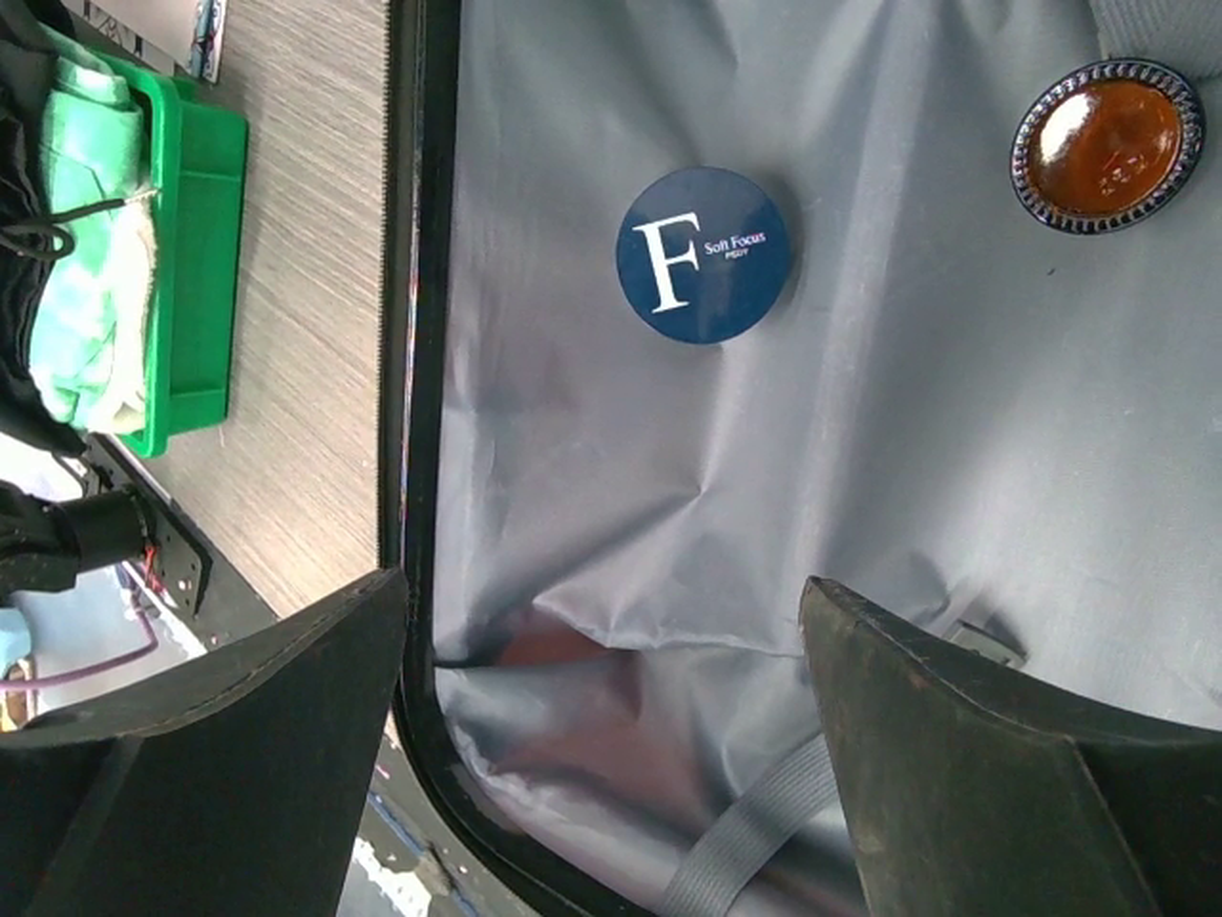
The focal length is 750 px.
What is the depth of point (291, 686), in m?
0.087
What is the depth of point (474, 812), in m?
0.303
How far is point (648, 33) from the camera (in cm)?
27.8
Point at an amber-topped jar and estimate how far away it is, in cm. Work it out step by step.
Pixel: (1110, 142)
Edges: (1108, 62), (1108, 230)
Apparent span = 230 − 62 = 168 px
True span ≈ 4.5 cm
Distance = focal length × true span / apparent span = 750 × 4.5 / 168 = 20.1 cm
